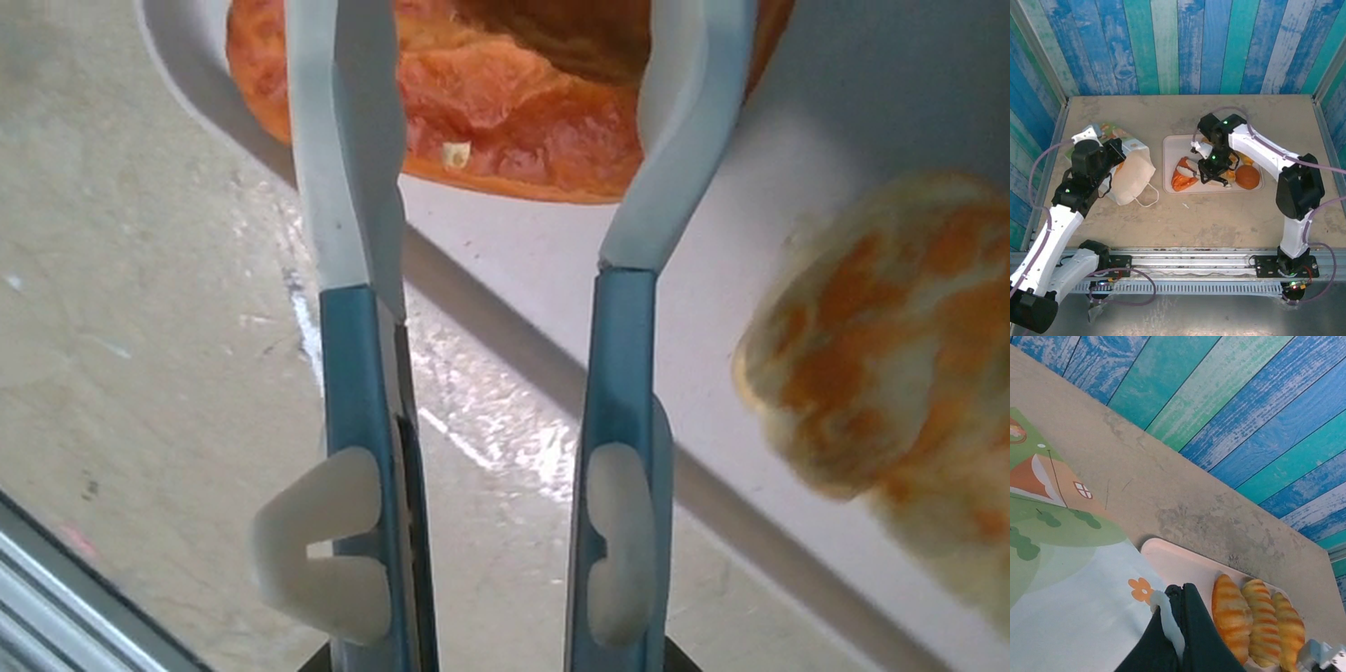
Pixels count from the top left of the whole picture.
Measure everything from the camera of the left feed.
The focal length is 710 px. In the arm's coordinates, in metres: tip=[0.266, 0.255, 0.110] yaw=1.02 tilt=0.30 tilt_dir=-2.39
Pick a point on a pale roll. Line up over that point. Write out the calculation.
Pale roll: at (920, 380)
Spot straight below the gripper: (497, 670)
Offset right in the image ≈ 0.059 m
Offset up in the image ≈ 0.027 m
Image right, in the arm's axes = (cos(yaw), sin(yaw)) = (cos(1.02), sin(1.02)) = (0.523, 0.852)
Image up, in the arm's axes = (-sin(yaw), cos(yaw)) = (-0.852, 0.523)
Move = offset right × image right + offset up × image up = 0.059 × (0.523, 0.852) + 0.027 × (-0.852, 0.523) = (0.008, 0.064) m
Goal = tip + move = (0.266, 0.255) + (0.008, 0.064) = (0.274, 0.319) m
Length of the move = √(0.008² + 0.064²) = 0.064 m
Lined up before the move (within 0.02 m)? 0.064 ≥ 0.02, so no
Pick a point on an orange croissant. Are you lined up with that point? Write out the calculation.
Orange croissant: at (487, 100)
Spot straight below the gripper: (497, 670)
Offset right in the image ≈ -0.023 m
Offset up in the image ≈ 0.072 m
Image right, in the arm's axes = (cos(yaw), sin(yaw)) = (cos(1.02), sin(1.02)) = (0.523, 0.852)
Image up, in the arm's axes = (-sin(yaw), cos(yaw)) = (-0.852, 0.523)
Move = offset right × image right + offset up × image up = -0.023 × (0.523, 0.852) + 0.072 × (-0.852, 0.523) = (-0.073, 0.018) m
Goal = tip + move = (0.266, 0.255) + (-0.073, 0.018) = (0.193, 0.273) m
Length of the move = √((-0.073)² + 0.018²) = 0.075 m
Lined up (within 0.02 m)? 0.075 ≥ 0.02, so no
